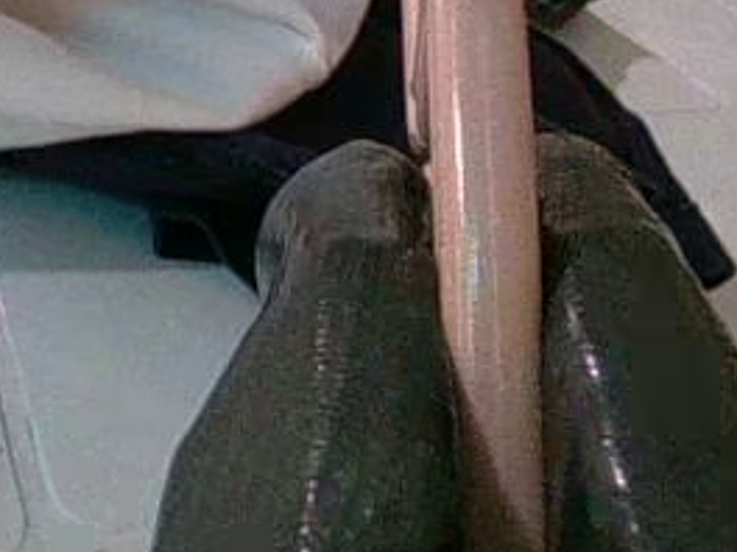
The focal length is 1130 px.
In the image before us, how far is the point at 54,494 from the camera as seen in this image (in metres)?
0.183

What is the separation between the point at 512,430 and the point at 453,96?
2.2cm

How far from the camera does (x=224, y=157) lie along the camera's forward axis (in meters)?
0.219

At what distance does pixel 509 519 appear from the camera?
67 mm

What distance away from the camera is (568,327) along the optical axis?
6.8 centimetres

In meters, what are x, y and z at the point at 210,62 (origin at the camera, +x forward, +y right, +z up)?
(0.202, -0.029, 0.039)

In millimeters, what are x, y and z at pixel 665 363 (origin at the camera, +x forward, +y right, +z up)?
(65, 17, -5)

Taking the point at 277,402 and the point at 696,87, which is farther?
the point at 696,87

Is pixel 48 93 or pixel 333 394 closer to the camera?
pixel 333 394

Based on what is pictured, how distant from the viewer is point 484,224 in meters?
0.071

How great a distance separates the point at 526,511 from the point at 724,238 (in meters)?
0.306

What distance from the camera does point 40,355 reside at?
0.670ft

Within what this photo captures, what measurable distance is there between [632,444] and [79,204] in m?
0.196

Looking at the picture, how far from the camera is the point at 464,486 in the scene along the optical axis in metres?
0.068

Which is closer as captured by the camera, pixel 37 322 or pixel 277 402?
pixel 277 402

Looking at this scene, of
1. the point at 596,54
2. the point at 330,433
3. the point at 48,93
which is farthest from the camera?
the point at 596,54

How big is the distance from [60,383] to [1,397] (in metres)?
0.011

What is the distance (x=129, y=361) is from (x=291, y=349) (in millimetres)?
150

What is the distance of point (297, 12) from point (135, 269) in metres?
0.064

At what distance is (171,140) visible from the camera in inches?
8.48

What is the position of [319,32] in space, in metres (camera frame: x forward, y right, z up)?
(0.210, -0.009, 0.046)

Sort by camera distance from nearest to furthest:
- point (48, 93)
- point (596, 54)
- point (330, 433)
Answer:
point (330, 433) < point (48, 93) < point (596, 54)

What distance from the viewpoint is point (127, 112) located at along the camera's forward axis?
199 millimetres
